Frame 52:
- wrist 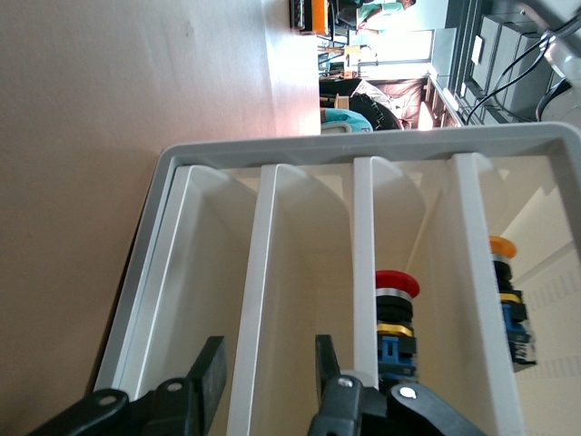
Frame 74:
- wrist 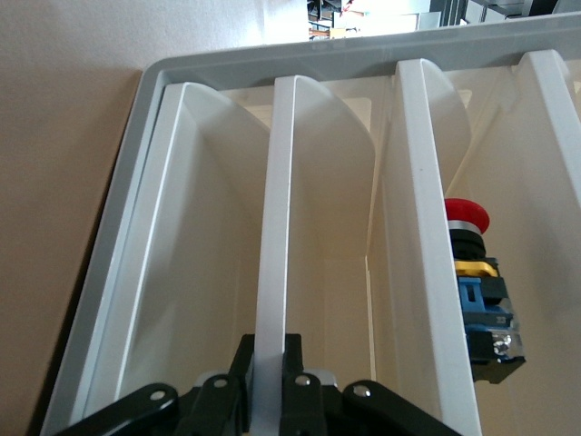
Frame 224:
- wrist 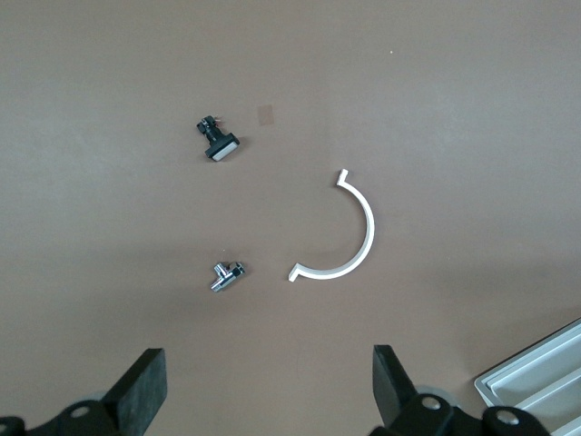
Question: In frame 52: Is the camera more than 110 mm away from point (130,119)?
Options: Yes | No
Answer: Yes

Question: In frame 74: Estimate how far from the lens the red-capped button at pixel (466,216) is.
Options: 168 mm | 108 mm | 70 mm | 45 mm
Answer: 168 mm

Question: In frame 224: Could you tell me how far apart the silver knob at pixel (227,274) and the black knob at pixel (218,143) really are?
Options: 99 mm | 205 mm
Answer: 205 mm

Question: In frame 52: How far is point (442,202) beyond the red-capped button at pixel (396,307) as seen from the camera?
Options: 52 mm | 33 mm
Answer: 52 mm

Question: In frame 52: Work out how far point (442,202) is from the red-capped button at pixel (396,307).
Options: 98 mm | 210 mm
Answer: 98 mm

